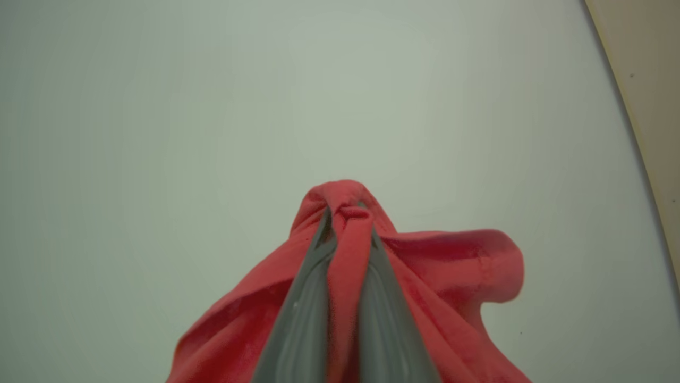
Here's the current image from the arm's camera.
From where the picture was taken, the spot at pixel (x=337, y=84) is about 54.9 cm away.
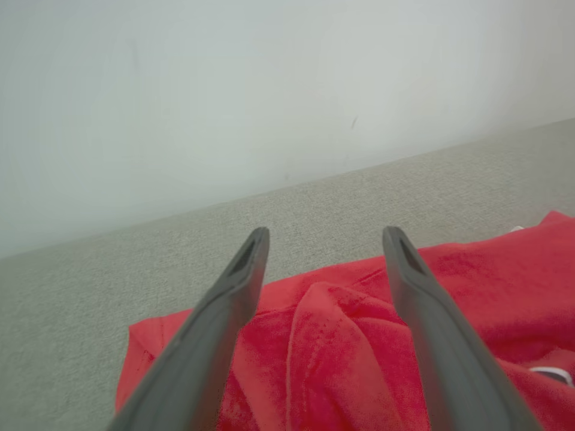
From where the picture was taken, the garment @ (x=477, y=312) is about 13.4 cm away.
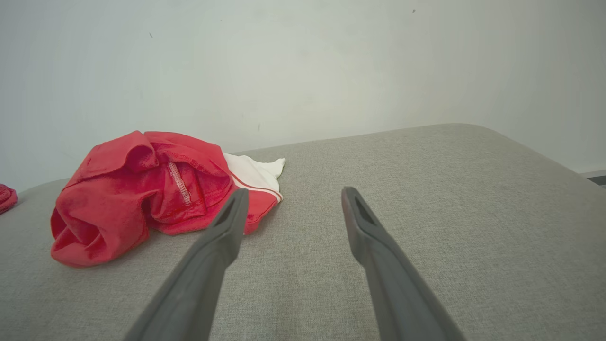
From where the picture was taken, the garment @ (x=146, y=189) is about 24.0 cm away.
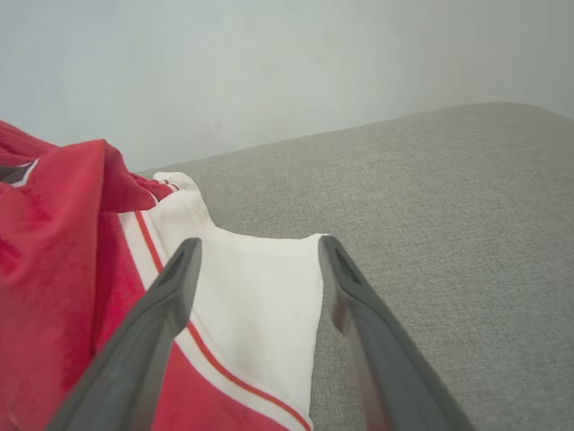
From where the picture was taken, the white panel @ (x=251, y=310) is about 18.0 cm away.
